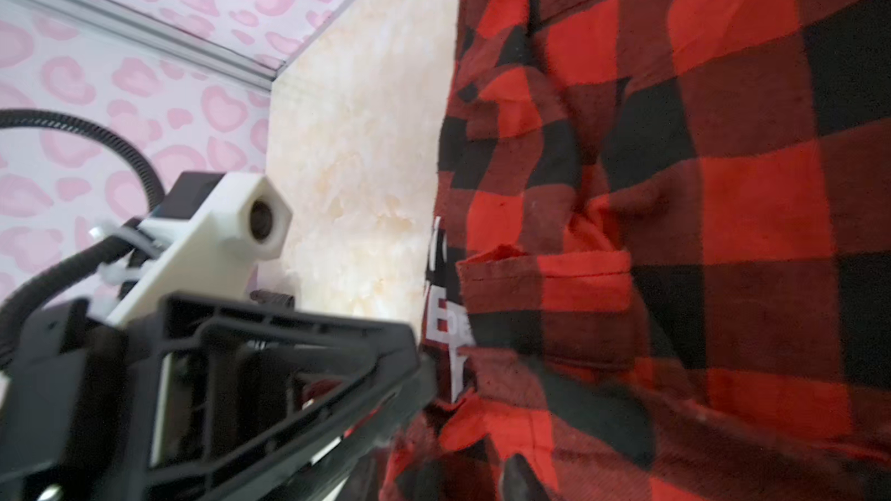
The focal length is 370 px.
(1) Measure how far the red-and-black checked shirt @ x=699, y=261 is from the gripper's fingertips.
(a) 0.125 metres (b) 0.036 metres (c) 0.067 metres
Solution: (a) 0.125 metres
